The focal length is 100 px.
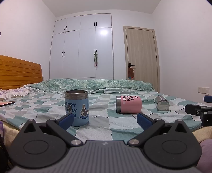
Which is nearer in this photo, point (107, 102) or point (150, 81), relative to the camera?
point (107, 102)

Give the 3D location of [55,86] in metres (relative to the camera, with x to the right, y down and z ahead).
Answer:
(-0.697, -0.030, 1.244)

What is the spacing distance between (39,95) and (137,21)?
2.921m

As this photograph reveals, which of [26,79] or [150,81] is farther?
[150,81]

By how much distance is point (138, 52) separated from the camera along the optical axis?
2.339 meters

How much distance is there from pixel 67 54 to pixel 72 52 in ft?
0.433

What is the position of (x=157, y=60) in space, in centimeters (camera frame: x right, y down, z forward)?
(138.5, -76.0, 234.0)

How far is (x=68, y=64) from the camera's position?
2395 millimetres

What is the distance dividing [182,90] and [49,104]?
209.7cm

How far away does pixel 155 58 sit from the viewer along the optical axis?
91.98 inches

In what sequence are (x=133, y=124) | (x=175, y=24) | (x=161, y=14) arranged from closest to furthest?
(x=133, y=124), (x=175, y=24), (x=161, y=14)

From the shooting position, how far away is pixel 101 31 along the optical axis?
7.619 ft

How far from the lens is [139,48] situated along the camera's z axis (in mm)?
2332

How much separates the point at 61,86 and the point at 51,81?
21.9 cm

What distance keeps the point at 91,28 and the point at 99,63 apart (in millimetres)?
1031

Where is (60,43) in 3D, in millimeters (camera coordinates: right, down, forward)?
(-1260, -1259, 2361)

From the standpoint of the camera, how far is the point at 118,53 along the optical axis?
7.728 feet

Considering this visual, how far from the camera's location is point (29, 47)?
1.481 metres

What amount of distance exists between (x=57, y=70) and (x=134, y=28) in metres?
2.385

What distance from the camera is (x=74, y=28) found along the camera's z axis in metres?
2.325

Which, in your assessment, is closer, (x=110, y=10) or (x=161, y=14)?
(x=161, y=14)

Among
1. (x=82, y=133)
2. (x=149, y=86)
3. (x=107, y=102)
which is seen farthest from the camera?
(x=149, y=86)

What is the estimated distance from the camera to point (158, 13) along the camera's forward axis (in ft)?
6.038
